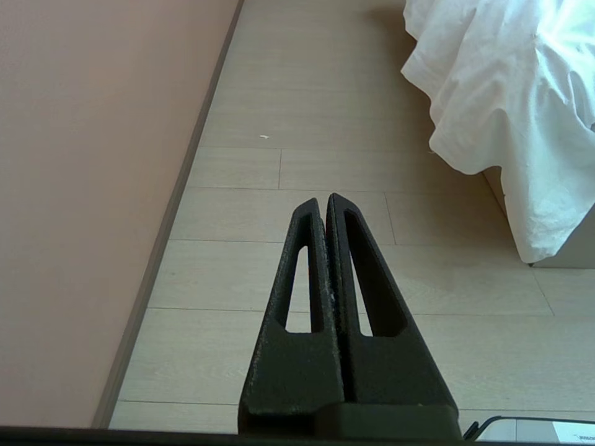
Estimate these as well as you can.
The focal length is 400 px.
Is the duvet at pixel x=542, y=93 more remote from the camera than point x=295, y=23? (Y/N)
N
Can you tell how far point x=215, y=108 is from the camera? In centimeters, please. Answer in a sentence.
From the lens, point x=215, y=108 is about 144.2 centimeters away.
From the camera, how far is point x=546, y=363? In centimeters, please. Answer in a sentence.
The distance between the lens and point x=546, y=363 is 78.5 centimeters.
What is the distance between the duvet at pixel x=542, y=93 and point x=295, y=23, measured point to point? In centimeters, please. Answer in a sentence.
The duvet at pixel x=542, y=93 and point x=295, y=23 are 180.6 centimeters apart.
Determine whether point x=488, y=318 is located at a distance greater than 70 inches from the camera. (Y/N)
N
